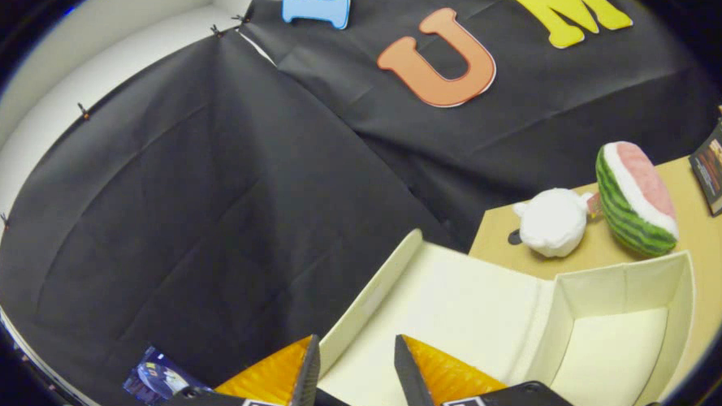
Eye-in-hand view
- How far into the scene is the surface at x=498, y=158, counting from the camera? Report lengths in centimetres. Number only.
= 76.3
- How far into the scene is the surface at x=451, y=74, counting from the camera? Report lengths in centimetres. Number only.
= 67.5
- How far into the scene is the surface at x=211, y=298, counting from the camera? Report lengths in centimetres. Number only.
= 67.5
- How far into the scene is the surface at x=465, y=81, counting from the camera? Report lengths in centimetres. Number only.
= 66.4
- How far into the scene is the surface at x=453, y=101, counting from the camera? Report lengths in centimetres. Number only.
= 73.2
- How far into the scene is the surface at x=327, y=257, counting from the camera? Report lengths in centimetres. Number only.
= 83.2
